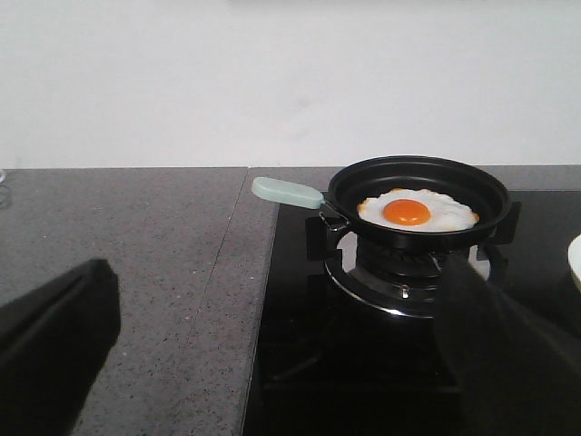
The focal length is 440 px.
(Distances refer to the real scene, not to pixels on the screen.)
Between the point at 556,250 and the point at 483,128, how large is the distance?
25.6 centimetres

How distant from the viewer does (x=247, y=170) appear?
71.8 centimetres

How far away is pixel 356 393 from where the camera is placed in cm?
32.6

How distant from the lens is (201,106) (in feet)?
2.249

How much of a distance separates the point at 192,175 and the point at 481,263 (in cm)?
44.2

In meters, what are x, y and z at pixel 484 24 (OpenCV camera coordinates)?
(0.264, -0.237, 0.614)

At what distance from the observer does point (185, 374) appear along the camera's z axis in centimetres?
35.2

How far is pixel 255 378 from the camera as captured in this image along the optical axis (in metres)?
0.342

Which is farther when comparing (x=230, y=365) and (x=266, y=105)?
(x=266, y=105)

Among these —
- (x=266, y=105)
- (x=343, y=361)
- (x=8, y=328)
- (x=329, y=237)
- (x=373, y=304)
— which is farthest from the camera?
(x=266, y=105)

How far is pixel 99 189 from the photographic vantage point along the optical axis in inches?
26.36

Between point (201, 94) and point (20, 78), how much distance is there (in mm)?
273

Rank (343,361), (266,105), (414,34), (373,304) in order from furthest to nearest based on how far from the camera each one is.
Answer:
(266,105), (414,34), (373,304), (343,361)

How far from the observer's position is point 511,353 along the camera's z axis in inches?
3.00

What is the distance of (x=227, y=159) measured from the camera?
72.6 cm

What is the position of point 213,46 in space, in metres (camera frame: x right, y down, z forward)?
(-0.111, -0.217, 0.643)

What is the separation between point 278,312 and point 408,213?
150 mm

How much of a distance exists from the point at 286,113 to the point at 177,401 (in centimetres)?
45.9

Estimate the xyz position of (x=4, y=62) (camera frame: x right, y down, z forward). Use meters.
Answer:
(-0.426, -0.201, 0.665)

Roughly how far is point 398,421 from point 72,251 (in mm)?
401

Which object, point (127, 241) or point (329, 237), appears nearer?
point (329, 237)

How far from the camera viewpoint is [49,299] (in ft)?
0.250

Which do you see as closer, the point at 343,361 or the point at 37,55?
the point at 343,361
